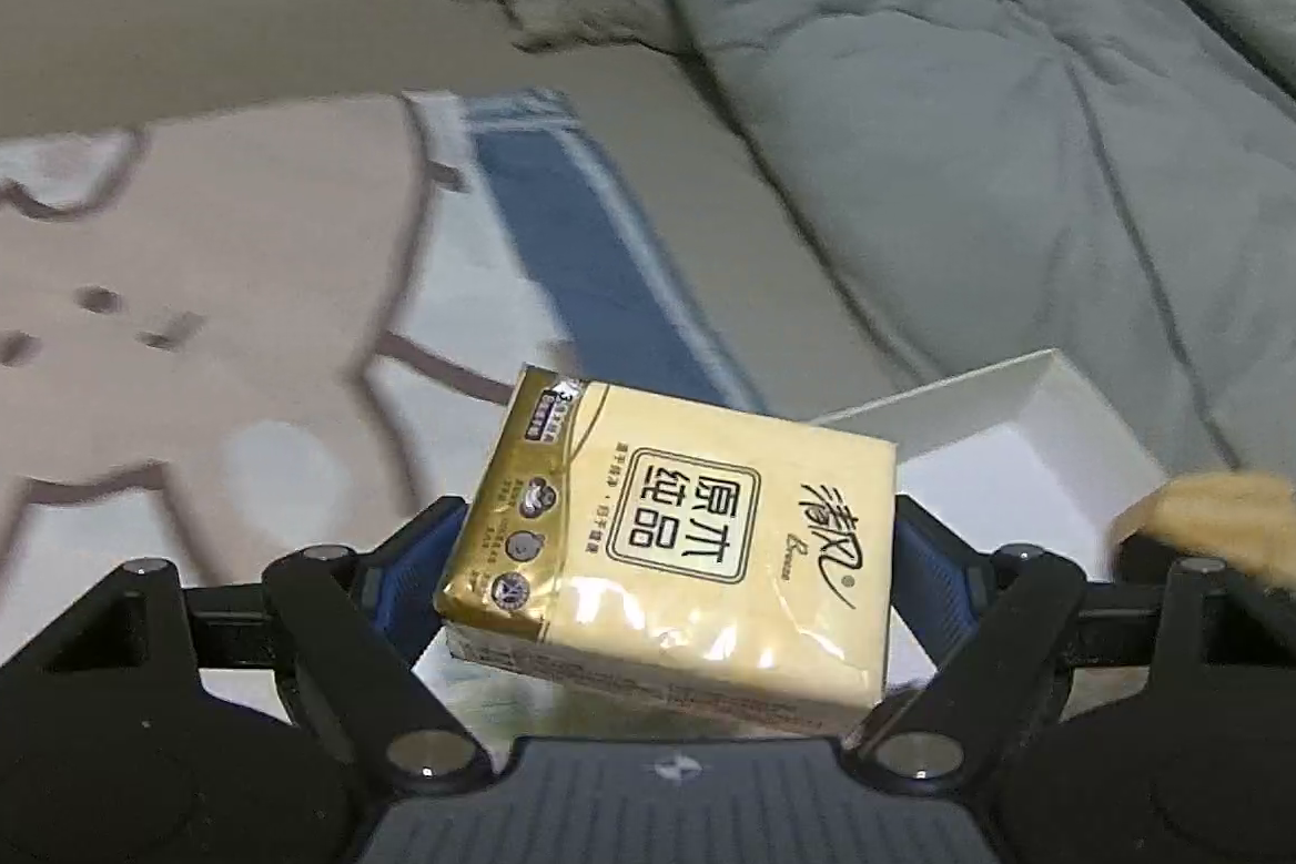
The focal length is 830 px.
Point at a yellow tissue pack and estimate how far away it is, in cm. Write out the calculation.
Pixel: (649, 548)
Edges: (471, 510), (888, 597)
Size in pixels = sqrt((888 - 471)^2 + (597 - 510)^2) = 426 px
Physical size: about 6.8 cm
Distance from the camera = focal length * physical size / size in pixels = 830 * 6.8 / 426 = 13.2 cm
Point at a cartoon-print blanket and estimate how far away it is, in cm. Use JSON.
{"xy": [218, 343], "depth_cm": 33.1}
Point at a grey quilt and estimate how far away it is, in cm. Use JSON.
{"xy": [1043, 92], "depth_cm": 43.7}
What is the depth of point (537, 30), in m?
0.60
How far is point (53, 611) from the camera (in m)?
0.23
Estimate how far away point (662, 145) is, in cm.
54.4
